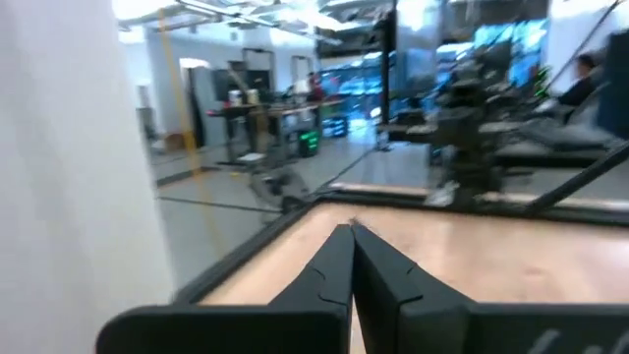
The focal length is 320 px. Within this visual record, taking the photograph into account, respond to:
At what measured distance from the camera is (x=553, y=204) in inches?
25.71

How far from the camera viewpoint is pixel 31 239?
0.134m

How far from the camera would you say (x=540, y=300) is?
1.411ft

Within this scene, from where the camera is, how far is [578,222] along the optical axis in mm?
639

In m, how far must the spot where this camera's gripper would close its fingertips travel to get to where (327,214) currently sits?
0.662

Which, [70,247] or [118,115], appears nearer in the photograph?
[70,247]

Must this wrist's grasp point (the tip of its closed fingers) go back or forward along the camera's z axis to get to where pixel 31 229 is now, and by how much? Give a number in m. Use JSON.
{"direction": "forward", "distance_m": 0.025}

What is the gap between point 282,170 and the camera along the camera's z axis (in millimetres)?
2982

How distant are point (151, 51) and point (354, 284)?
560.5 centimetres

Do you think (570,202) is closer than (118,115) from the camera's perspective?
No

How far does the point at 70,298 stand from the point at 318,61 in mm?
5038

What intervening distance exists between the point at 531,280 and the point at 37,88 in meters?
0.588

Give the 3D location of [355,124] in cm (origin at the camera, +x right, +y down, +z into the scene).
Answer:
(59.0, -86.1, 491.7)

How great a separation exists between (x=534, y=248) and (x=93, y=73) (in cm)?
66.4

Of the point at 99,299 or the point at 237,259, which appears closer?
the point at 99,299

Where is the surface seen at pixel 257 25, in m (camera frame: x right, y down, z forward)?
(-0.882, -2.317, 4.733)

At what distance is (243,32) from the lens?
4761 mm

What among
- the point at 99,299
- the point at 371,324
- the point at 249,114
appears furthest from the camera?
the point at 249,114

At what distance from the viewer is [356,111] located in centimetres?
488.2

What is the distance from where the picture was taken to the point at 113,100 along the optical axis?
0.563 feet

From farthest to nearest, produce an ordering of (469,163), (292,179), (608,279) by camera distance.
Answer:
(292,179) > (469,163) > (608,279)

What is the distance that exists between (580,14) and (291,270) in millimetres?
4734

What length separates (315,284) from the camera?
0.065 meters

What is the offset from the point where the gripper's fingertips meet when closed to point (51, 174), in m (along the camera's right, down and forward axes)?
(-0.129, -0.022, 0.031)

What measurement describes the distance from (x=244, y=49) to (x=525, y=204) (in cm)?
484.0

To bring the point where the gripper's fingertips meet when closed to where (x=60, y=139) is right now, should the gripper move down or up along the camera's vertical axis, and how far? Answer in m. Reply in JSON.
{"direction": "up", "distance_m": 0.038}

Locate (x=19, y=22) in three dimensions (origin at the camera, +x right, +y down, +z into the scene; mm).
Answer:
(-120, -64, 127)
